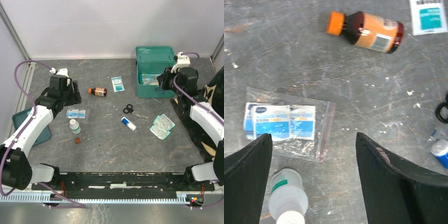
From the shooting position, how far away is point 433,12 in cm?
33.7

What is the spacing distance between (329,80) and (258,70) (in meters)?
0.102

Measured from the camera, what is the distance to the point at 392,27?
274 mm

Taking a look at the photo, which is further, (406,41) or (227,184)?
(406,41)

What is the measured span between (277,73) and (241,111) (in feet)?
0.242

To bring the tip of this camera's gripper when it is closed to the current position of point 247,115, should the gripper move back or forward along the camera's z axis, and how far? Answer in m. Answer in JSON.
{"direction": "forward", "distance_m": 0.112}

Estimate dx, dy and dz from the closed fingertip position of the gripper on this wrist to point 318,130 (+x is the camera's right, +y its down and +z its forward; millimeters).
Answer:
(-9, 9, 149)

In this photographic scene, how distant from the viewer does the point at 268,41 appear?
0.898 ft

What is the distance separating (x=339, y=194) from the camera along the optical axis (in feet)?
1.024

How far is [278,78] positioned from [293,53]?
0.135 feet

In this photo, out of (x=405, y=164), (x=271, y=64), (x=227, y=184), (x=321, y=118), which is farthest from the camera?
(x=321, y=118)

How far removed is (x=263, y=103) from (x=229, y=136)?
6.5 centimetres

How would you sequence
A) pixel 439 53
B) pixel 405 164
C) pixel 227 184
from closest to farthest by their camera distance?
pixel 227 184 < pixel 405 164 < pixel 439 53

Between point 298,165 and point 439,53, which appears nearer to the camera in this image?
point 298,165

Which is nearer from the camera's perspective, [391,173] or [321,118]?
[391,173]

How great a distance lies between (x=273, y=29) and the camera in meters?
0.274

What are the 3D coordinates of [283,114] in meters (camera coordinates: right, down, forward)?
(-0.072, 0.004, 0.273)

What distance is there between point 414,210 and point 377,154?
0.130ft

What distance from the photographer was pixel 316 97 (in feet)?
0.971

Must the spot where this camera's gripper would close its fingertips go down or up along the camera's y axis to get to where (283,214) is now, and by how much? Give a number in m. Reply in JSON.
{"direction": "down", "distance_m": 0.081}

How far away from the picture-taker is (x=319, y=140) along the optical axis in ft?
0.980

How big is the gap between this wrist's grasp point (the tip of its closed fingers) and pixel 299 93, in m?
0.152

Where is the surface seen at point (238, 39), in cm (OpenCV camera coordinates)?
(-13.2, -9.9, 26.3)

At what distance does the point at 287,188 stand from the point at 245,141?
0.095m

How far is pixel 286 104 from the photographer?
0.284m

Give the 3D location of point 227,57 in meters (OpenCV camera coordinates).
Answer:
(-0.147, -0.075, 0.260)

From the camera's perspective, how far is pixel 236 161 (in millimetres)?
88
